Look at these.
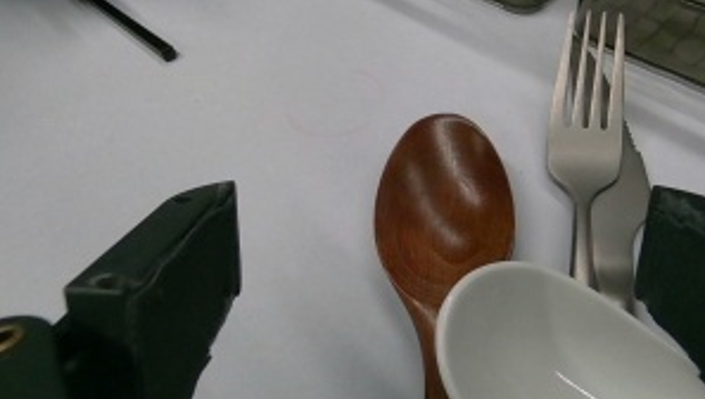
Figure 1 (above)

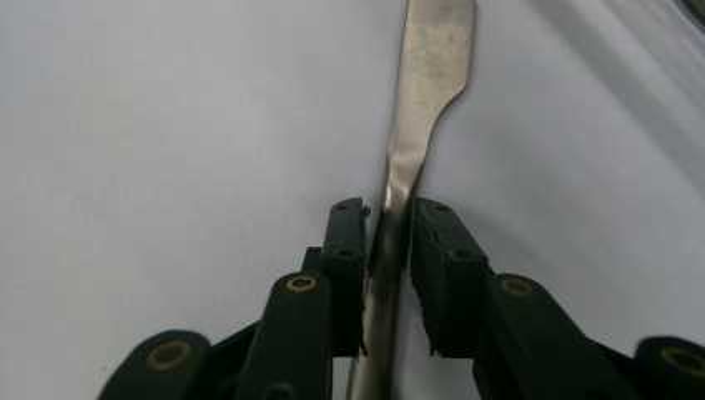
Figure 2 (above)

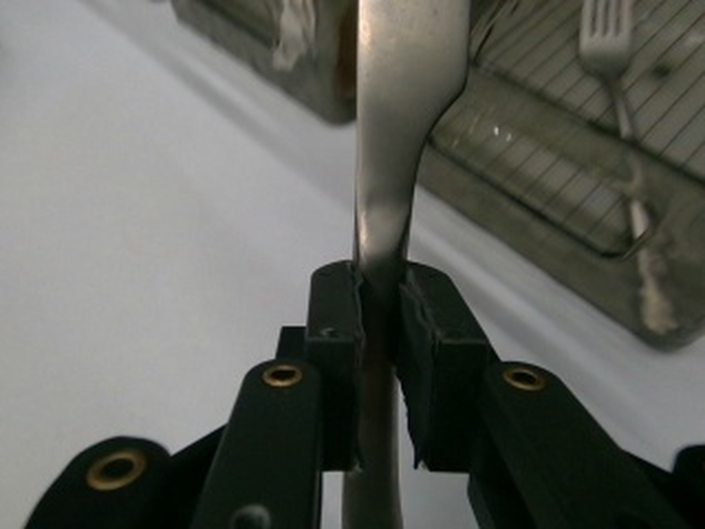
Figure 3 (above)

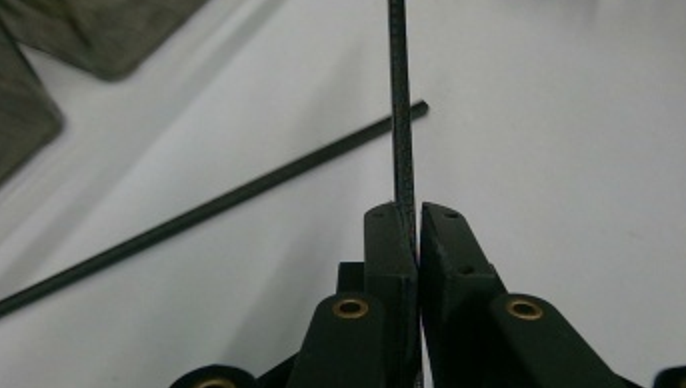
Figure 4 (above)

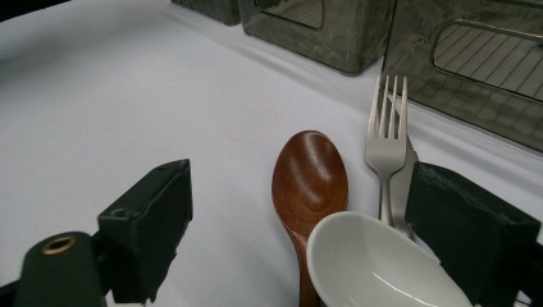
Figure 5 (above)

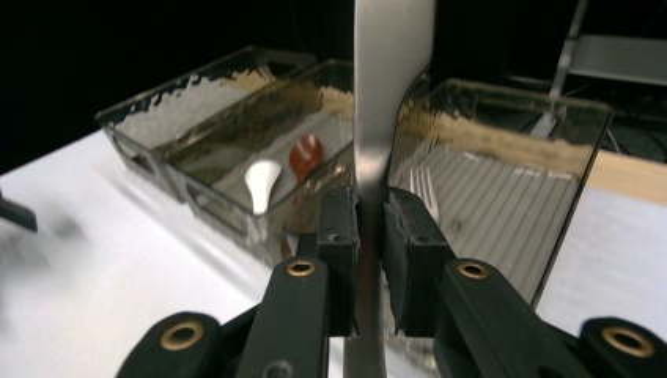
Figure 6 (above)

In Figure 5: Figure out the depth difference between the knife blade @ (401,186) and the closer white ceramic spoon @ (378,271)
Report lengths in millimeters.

~40 mm.

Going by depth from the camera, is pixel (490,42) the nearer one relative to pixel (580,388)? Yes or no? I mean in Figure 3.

No.

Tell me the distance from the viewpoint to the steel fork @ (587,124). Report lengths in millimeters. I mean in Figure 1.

~173 mm.

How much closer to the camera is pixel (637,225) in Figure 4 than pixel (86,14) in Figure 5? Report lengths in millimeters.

224 mm.

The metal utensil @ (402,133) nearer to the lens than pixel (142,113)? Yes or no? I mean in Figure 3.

Yes.

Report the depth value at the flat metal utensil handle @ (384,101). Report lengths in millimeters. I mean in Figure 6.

~87 mm.

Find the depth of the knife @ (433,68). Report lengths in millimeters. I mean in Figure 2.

~104 mm.

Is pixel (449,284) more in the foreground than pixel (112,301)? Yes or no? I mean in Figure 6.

Yes.

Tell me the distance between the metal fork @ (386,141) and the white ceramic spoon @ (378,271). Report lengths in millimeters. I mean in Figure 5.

~85 mm.

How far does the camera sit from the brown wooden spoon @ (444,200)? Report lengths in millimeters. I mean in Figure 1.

~149 mm.

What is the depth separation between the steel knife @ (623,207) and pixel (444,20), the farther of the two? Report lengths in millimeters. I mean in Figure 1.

~76 mm.

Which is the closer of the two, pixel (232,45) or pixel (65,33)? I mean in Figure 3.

Pixel (232,45).

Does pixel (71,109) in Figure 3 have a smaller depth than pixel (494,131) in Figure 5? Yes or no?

No.

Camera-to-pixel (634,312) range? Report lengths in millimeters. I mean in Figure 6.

~230 mm.

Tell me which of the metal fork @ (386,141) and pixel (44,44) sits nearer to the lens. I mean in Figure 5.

The metal fork @ (386,141).

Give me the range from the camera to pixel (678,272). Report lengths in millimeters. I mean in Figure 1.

~79 mm.

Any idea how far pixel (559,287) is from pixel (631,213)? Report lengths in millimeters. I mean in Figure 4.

~56 mm.

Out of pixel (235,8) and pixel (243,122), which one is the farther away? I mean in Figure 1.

Pixel (235,8).

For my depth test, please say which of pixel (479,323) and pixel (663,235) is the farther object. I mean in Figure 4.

Pixel (663,235).

